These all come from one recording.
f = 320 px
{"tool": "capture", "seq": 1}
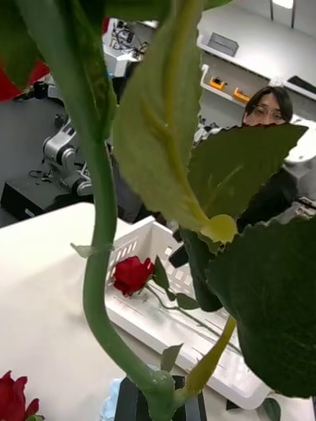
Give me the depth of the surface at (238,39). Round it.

Approximately 500cm.

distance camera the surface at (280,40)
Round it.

Estimated at 485cm.

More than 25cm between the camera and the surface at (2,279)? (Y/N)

Y

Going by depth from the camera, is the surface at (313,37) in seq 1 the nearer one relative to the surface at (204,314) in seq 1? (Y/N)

N

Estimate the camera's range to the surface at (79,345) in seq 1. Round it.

About 50cm.

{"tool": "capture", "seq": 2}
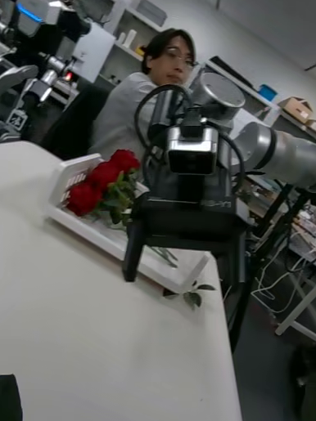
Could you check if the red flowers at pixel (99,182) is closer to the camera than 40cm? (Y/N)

N

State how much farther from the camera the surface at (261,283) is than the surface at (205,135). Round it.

The gap is 313cm.

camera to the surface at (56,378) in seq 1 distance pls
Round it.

Around 43cm.

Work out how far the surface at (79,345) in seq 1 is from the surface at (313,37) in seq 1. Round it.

Close to 558cm.

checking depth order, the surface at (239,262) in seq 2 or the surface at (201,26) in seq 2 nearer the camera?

I'd say the surface at (239,262) in seq 2.

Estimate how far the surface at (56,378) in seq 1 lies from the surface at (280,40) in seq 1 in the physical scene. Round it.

Roughly 558cm in a straight line.

